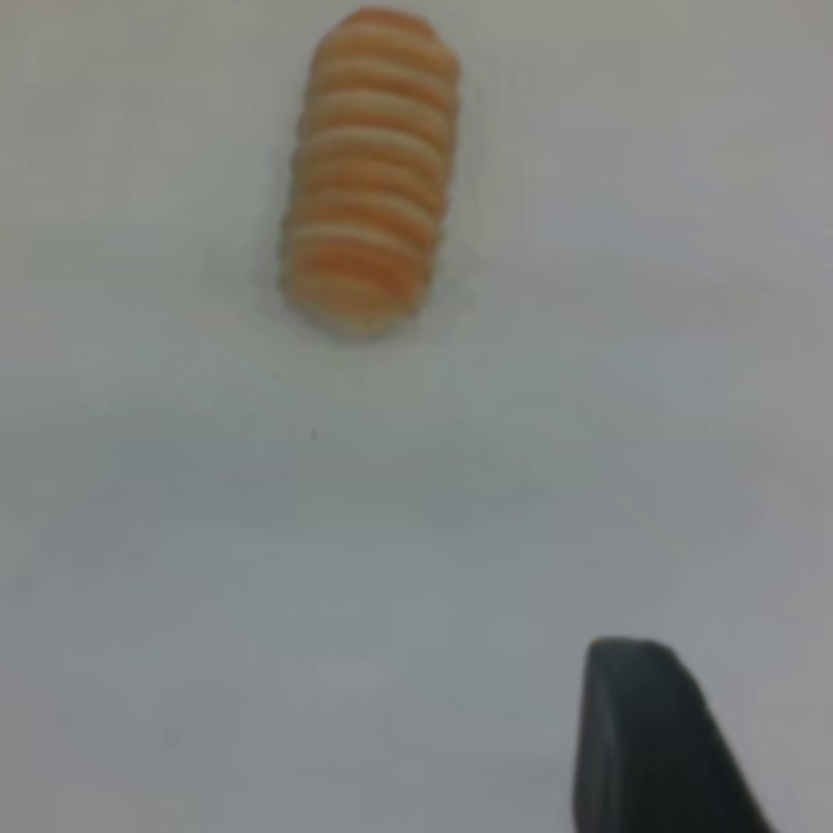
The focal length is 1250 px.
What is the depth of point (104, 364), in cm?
49.8
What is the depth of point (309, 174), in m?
0.49
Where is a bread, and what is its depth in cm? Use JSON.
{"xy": [368, 166], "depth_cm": 47.8}
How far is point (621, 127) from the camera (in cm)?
53.2
